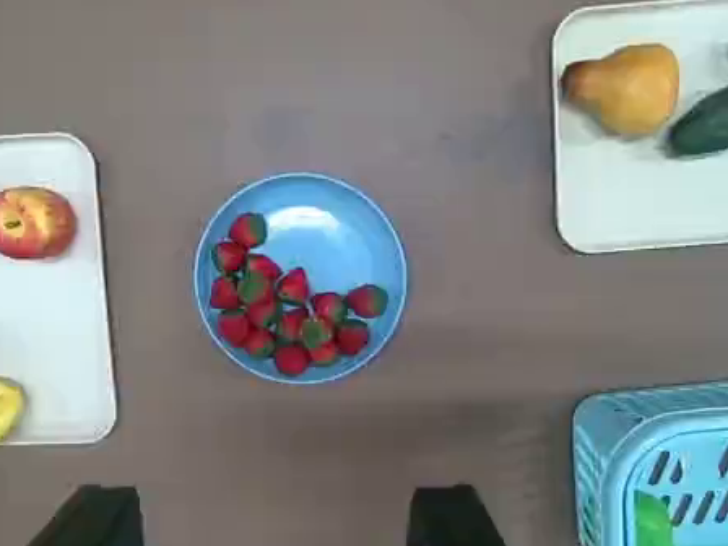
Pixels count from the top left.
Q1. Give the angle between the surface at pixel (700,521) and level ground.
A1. 1°

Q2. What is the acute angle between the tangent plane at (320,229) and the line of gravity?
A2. 90°

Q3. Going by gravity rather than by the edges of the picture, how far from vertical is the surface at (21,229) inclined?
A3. 83°

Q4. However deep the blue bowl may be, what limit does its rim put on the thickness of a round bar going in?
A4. 18.8 centimeters

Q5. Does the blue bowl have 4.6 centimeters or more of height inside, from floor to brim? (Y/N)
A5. N

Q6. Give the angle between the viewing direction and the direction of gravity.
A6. 6°

